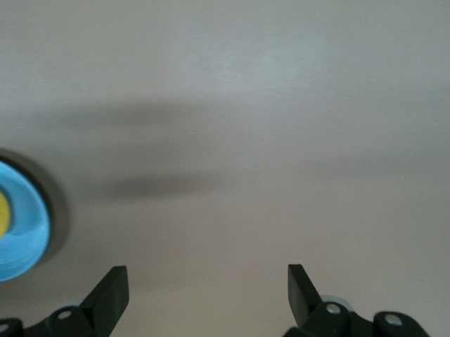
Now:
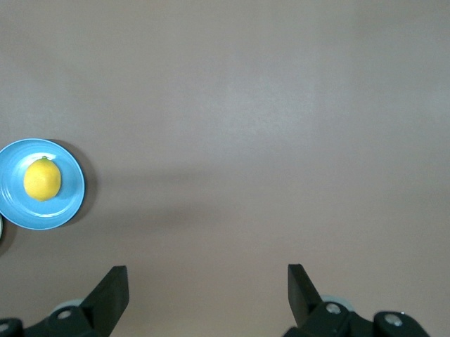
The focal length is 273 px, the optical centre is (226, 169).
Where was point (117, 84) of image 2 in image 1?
[84, 54]
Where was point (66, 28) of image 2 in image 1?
out of view
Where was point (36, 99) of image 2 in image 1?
out of view
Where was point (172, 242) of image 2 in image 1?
[184, 283]
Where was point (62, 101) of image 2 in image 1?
out of view
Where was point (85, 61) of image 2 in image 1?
[20, 11]
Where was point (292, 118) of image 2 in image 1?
[364, 107]
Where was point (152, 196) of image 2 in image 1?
[153, 225]
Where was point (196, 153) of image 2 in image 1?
[217, 163]
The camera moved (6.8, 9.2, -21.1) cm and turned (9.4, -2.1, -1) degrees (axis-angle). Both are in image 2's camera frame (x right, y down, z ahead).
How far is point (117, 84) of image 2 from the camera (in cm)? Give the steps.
In image 1: (84, 54)
Lens distortion: small
Corrected for the turn = (84, 54) rotated by (-9.4, 2.1, 1) degrees = (105, 103)
Shift in y = 103 - 84 = 19 px
Pixels from centre = 103 - 169 = -66 px
Depth = (focal length · move down - pixels from centre · move ahead) / shift = (273 · 9.2 - (-66) · (-21.1)) / 19 = (2511.6 - 1392.6) / 19 = 1119 / 19 = 58.9 cm
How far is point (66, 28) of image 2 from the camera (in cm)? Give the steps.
In image 1: out of view, so can't triangulate
Depth by eye ≈ 56.7 cm
